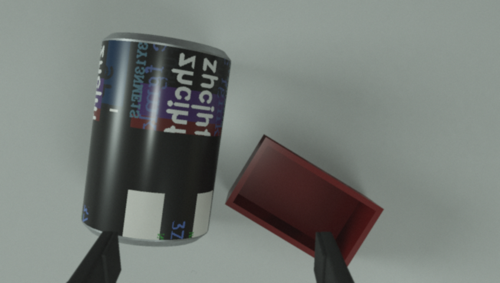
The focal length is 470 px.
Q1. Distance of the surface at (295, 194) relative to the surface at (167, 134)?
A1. Roughly 10.9 centimeters

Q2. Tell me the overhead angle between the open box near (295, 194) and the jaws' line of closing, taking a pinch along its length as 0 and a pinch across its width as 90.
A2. Roughly 31°

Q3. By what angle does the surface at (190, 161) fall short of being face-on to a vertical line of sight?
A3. Roughly 40°

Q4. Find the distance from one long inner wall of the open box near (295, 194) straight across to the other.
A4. Roughly 3.9 centimeters

